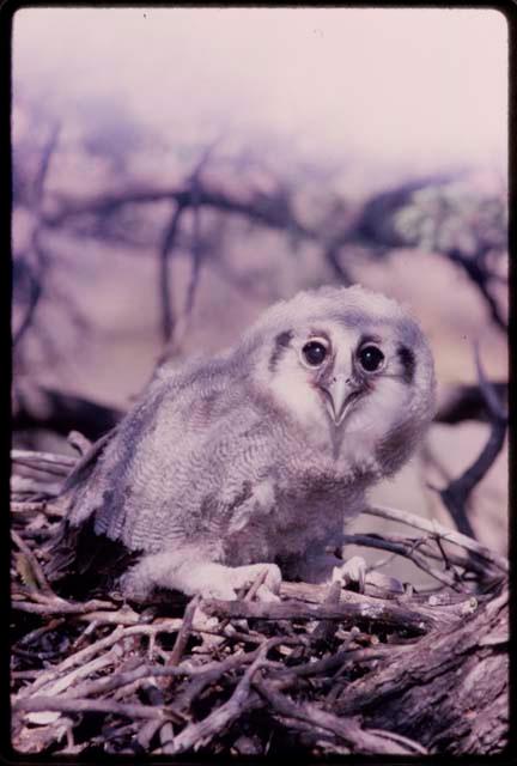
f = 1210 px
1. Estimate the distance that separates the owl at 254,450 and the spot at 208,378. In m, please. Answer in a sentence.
The actual distance between the owl at 254,450 and the spot at 208,378 is close to 0.098 metres.
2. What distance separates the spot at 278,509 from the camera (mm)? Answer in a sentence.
Measured from the camera, the spot at 278,509 is 1050 millimetres away.
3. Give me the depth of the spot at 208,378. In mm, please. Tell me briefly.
The depth of the spot at 208,378 is 1101 millimetres.
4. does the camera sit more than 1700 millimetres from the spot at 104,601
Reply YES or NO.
NO
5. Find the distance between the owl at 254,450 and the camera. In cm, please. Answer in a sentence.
The owl at 254,450 appears at a camera distance of 103.8 centimetres.
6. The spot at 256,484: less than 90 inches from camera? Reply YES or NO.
YES
